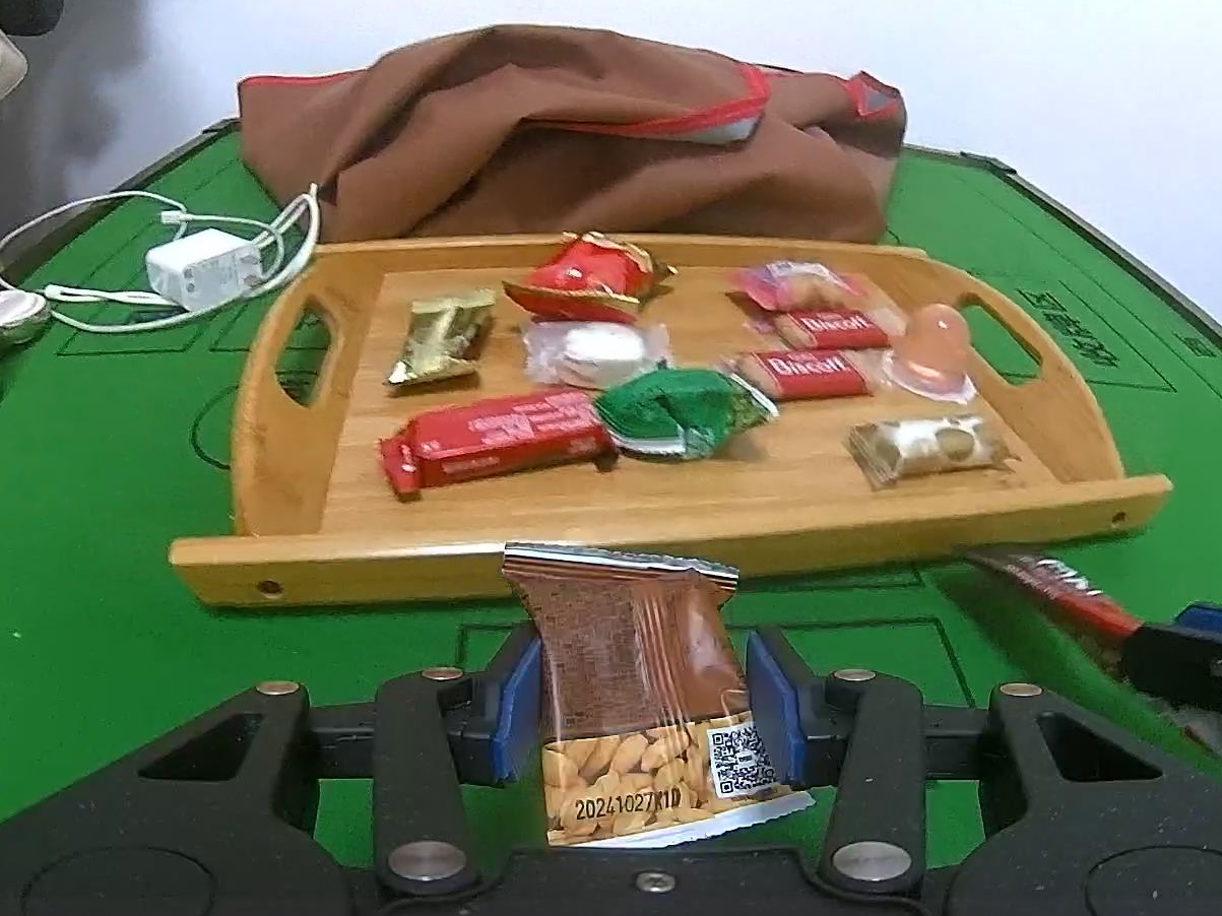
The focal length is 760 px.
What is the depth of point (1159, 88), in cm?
81.0
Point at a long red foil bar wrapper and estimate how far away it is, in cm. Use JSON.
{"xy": [486, 438], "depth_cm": 25.8}
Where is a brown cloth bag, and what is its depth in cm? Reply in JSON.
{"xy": [492, 131], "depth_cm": 36.7}
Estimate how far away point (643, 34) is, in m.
0.772
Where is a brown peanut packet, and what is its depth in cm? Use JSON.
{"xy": [655, 755], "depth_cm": 13.6}
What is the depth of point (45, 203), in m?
0.773
